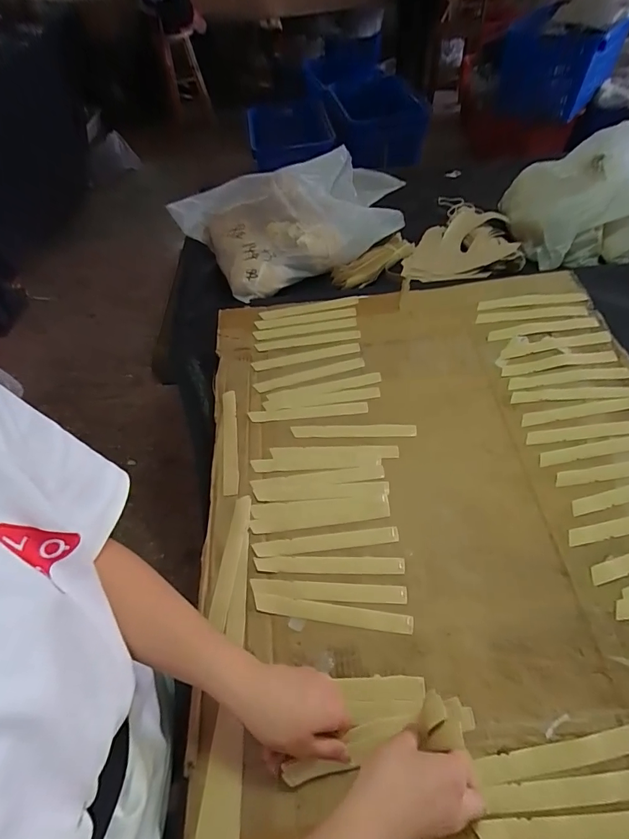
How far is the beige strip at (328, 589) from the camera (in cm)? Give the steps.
Edge pixels: (251, 588), (407, 595)
True span ~ 17.9 cm
Span in pixels = sqrt((407 - 251)**2 + (595 - 588)**2) = 156 px
Focal length ~ 420 px
Depth = focal length * true span / span in pixels = 420 * 17.9 / 156 = 48.2 cm
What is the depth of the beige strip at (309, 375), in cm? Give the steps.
Edge pixels: (255, 390), (364, 361)
True span ~ 17.8 cm
Span in pixels = sqrt((364 - 255)**2 + (390 - 361)**2) = 113 px
Depth = focal length * true span / span in pixels = 420 * 17.8 / 113 = 66.2 cm
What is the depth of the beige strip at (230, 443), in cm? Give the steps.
Edge pixels: (229, 391), (231, 496)
True span ~ 15.2 cm
Span in pixels = sqrt((231 - 229)**2 + (496 - 391)**2) = 105 px
Depth = focal length * true span / span in pixels = 420 * 15.2 / 105 = 60.8 cm
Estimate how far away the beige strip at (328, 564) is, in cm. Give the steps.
Edge pixels: (254, 565), (405, 565)
True span ~ 18.0 cm
Span in pixels = 405 - 254 = 151 px
Depth = focal length * true span / span in pixels = 420 * 18.0 / 151 = 50.1 cm
